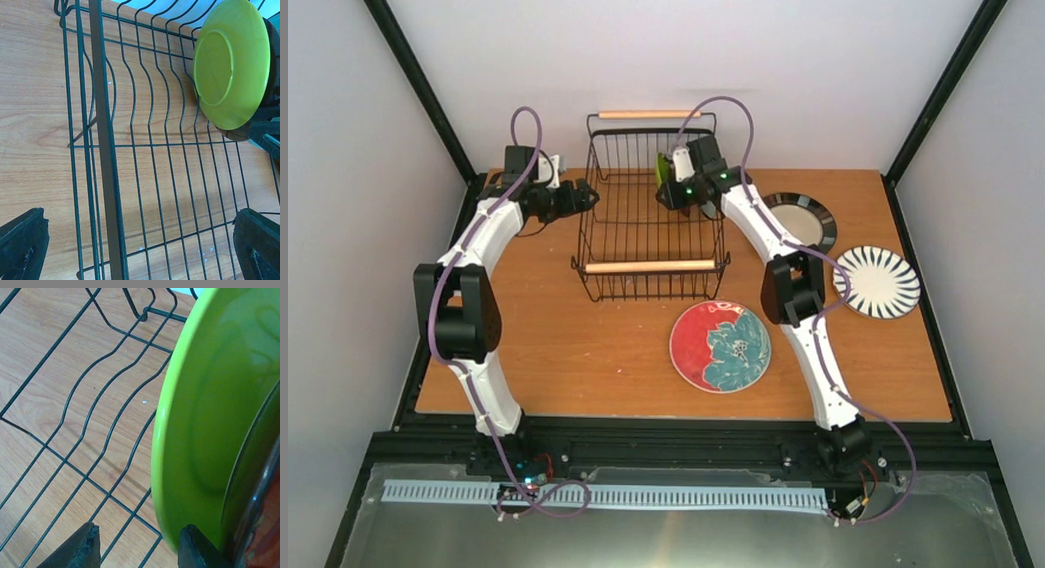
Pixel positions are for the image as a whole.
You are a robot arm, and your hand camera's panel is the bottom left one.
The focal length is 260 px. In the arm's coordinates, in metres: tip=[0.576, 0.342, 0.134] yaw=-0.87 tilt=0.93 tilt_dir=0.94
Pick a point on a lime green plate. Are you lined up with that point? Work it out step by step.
Lime green plate: at (238, 395)
Where the gripper would land if it went straight down: (187, 546)
Error right in the picture: about 0.042 m
Error up in the picture: about 0.055 m
Picture right, in the arm's axes = (cos(yaw), sin(yaw)) = (cos(-0.87), sin(-0.87)) = (0.645, -0.764)
Picture up, in the arm's axes = (-sin(yaw), cos(yaw)) = (0.764, 0.645)
Move = error right * picture right + error up * picture up = 0.042 * (0.645, -0.764) + 0.055 * (0.764, 0.645) = (0.069, 0.003) m
Target = tip + move = (0.576, 0.342) + (0.069, 0.003) = (0.645, 0.345) m
Distance to move = sqrt(0.069^2 + 0.003^2) = 0.069 m
Lined up (within 0.02 m)? 0.069 >= 0.02, so no
